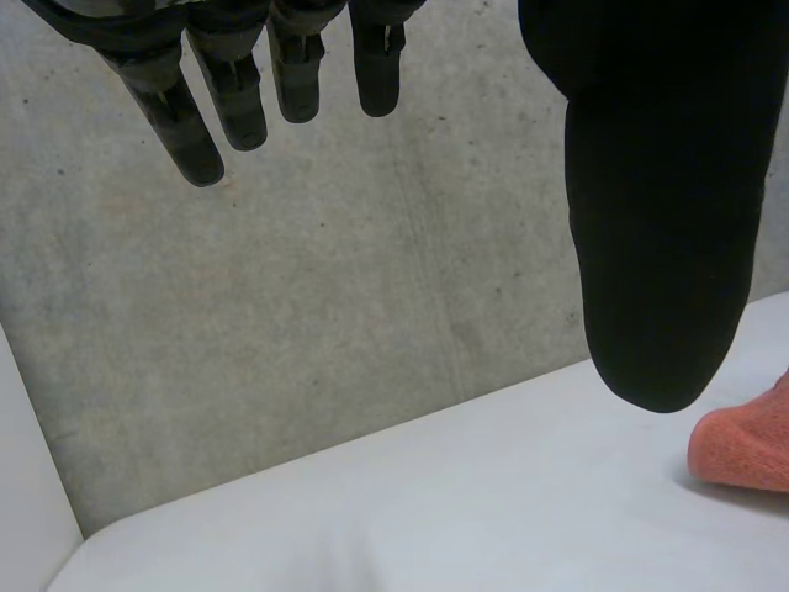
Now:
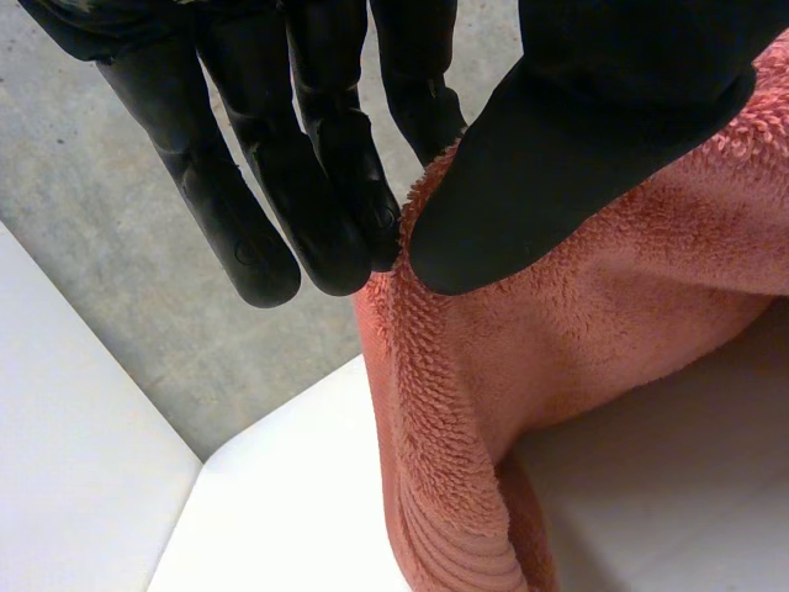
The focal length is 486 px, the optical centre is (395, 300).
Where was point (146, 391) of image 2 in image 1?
[50, 443]
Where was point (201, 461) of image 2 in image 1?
[83, 537]
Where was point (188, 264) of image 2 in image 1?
[145, 324]
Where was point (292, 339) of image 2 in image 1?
[226, 428]
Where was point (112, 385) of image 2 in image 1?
[15, 431]
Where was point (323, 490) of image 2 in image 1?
out of view
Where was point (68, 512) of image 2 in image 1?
out of view
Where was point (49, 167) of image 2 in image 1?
[40, 192]
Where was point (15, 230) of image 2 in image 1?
out of view
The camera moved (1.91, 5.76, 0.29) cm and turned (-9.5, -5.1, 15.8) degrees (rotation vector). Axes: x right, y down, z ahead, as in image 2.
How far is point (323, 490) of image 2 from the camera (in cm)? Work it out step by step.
In image 1: out of view, so can't triangulate
Depth ≈ 45.9 cm
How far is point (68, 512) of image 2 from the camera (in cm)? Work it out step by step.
In image 1: out of view, so can't triangulate
Depth ≈ 46.7 cm
